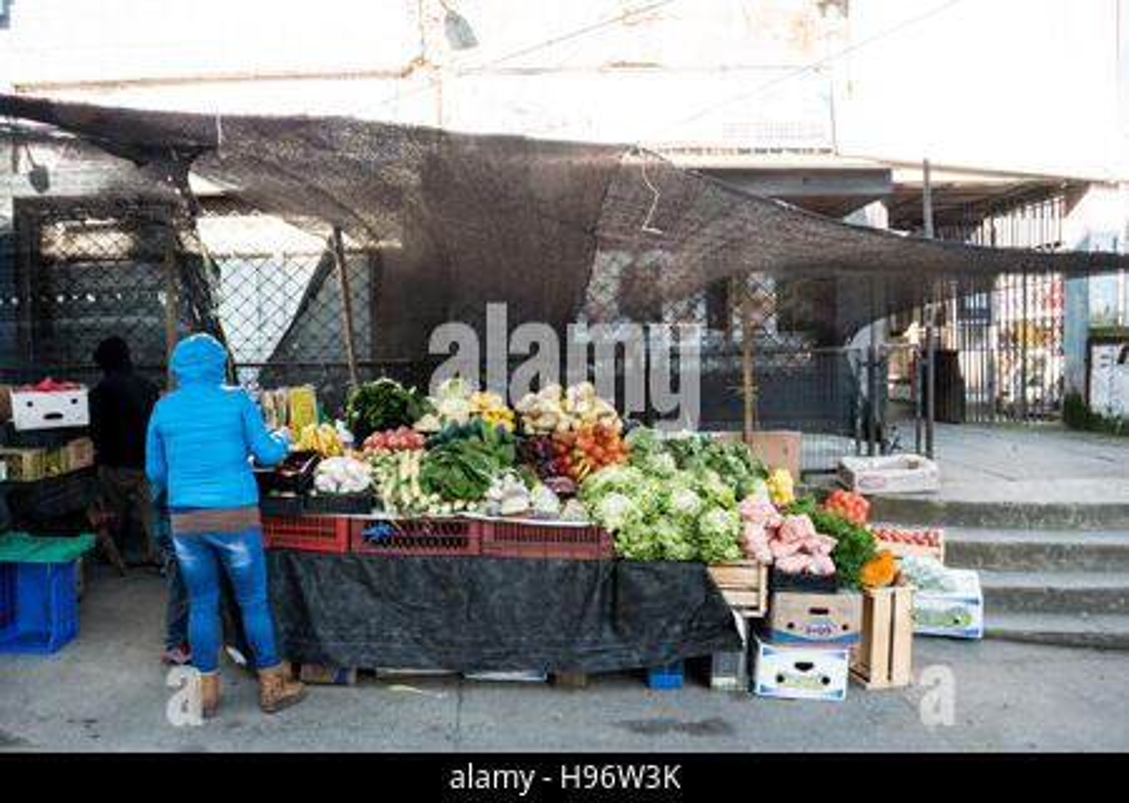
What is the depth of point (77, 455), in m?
5.840
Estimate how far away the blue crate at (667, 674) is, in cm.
430.9
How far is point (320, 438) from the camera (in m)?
5.062
